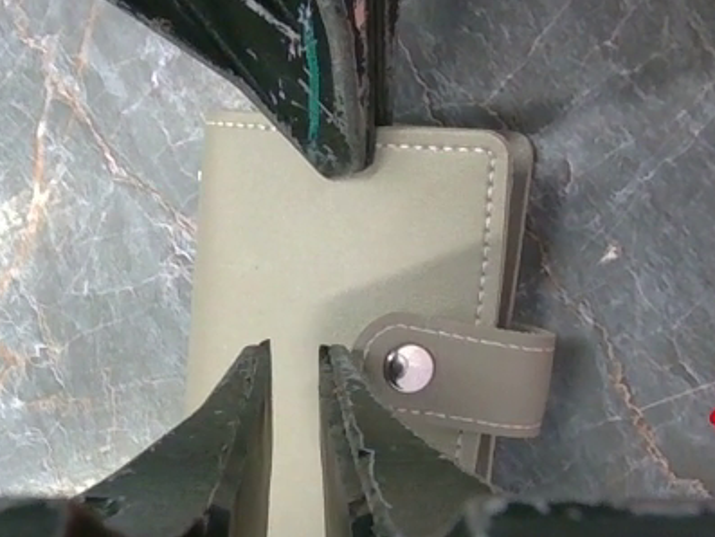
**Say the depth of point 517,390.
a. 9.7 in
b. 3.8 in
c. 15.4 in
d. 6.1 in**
d

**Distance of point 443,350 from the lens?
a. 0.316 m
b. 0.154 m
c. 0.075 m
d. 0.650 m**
b

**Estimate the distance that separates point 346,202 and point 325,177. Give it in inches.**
0.3 in

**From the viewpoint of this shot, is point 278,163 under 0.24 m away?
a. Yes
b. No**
a

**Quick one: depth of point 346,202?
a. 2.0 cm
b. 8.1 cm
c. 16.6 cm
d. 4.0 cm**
c

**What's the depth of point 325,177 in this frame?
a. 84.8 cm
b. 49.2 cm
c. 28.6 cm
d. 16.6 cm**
d

